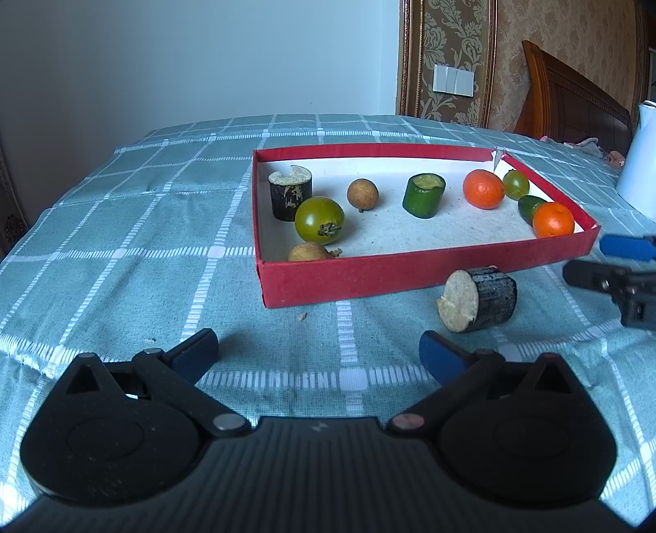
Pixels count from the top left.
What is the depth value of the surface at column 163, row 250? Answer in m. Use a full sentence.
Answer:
In camera coordinates, the surface at column 163, row 250 has a depth of 0.222m.
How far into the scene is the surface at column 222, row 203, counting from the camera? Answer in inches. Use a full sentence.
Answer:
The surface at column 222, row 203 sits 11.0in from the camera.
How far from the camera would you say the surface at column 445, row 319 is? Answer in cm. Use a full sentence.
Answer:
From the lens, the surface at column 445, row 319 is about 16.2cm away.
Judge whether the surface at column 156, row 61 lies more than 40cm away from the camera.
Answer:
Yes
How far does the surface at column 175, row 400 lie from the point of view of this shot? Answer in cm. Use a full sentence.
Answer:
The surface at column 175, row 400 is at a depth of 6.6cm.
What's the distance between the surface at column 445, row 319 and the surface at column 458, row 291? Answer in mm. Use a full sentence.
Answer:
The real-world distance between the surface at column 445, row 319 and the surface at column 458, row 291 is approximately 18mm.
